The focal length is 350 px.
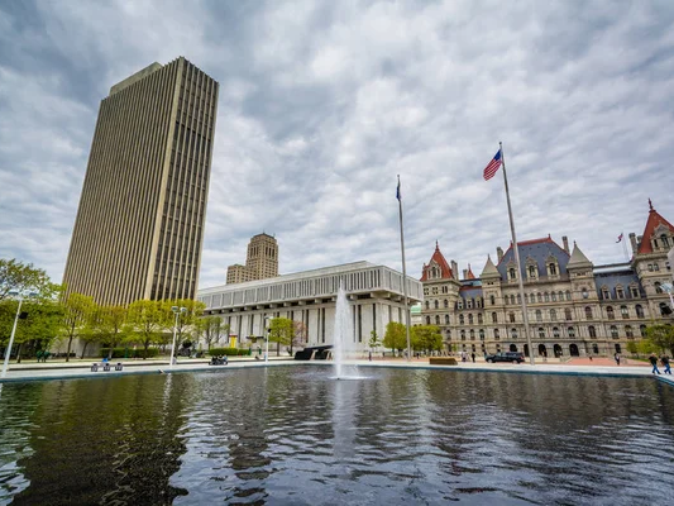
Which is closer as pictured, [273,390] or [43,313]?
[273,390]

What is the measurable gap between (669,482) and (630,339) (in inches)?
3057

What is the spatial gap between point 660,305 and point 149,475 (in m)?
85.2

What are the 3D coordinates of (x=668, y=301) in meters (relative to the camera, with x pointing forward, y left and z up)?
(63.07, -60.31, -8.91)

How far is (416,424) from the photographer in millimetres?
10871

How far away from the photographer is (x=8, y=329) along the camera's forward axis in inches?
1274

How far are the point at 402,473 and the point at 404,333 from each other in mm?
62784

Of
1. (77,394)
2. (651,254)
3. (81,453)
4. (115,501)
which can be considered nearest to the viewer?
(115,501)

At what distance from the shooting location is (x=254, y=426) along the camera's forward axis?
10.7m

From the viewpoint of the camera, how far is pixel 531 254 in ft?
261

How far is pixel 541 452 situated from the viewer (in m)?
7.88

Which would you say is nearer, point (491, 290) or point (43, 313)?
point (43, 313)

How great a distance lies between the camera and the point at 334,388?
20.0 metres

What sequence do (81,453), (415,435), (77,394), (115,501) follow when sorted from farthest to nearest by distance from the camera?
1. (77,394)
2. (415,435)
3. (81,453)
4. (115,501)

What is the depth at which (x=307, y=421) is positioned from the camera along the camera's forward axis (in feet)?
37.3

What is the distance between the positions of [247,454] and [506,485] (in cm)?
538

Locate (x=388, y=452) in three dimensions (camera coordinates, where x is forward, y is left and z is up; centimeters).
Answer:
(802, -120, -458)

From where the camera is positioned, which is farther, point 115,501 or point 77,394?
point 77,394

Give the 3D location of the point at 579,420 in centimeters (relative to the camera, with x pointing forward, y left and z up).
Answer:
(1120, -783, -541)

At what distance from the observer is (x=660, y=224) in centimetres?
6542

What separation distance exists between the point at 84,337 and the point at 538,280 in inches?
3308

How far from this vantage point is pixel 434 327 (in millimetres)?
71735

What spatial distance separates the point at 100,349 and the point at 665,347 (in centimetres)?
8500
